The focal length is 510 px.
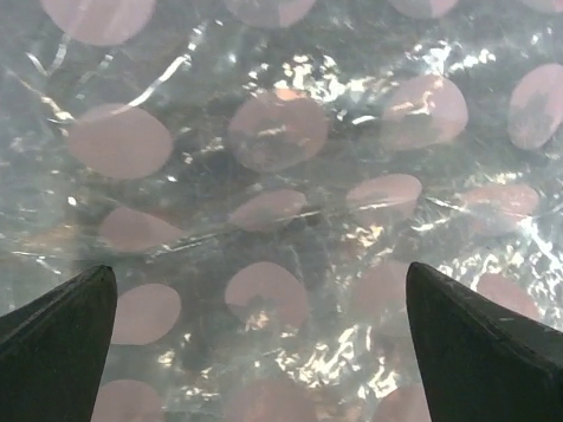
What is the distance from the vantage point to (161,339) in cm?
18.3

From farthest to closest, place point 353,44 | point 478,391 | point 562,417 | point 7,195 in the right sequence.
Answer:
point 353,44 → point 7,195 → point 478,391 → point 562,417

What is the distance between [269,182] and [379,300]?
0.204 feet

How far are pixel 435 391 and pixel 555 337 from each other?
0.128ft

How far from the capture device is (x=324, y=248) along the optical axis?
19.3 cm

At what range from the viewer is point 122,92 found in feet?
0.58

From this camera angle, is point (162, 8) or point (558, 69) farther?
point (558, 69)

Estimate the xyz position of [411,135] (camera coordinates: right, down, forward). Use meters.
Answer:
(0.050, -0.029, 0.198)

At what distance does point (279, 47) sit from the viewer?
0.19 m

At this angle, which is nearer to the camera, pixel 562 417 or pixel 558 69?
pixel 562 417

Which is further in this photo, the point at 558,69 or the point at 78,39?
the point at 558,69

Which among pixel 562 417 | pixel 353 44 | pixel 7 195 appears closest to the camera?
pixel 562 417

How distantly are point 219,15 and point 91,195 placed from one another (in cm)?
7.8

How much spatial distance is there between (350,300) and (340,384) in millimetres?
33

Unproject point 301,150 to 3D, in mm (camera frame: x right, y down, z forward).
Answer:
(7, -22, 190)

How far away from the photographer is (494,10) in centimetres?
20.2

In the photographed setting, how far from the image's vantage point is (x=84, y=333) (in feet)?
0.40

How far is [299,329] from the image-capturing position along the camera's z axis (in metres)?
0.19

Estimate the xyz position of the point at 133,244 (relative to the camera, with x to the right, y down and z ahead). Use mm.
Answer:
(-53, 12, 180)

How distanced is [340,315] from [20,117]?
0.13 m

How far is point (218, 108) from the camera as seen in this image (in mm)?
183

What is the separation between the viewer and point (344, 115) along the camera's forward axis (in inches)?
7.58

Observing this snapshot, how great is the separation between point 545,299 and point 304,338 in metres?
0.10
